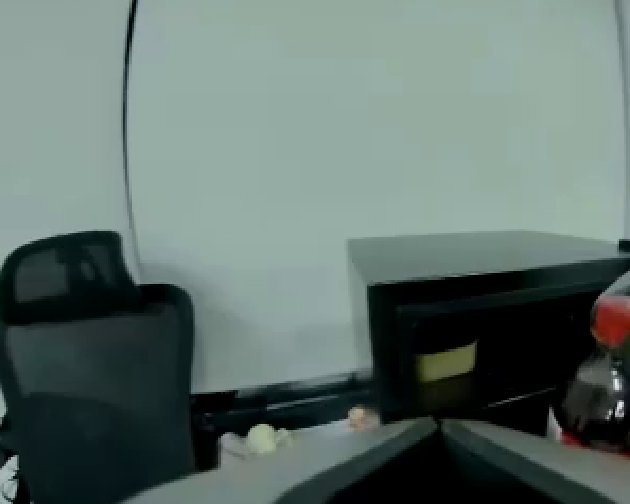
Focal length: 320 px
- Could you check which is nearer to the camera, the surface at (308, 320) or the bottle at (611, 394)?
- the bottle at (611, 394)
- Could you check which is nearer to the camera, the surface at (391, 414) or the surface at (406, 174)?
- the surface at (391, 414)
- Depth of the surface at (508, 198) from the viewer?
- 89 centimetres
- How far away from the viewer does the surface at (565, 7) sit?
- 79 centimetres
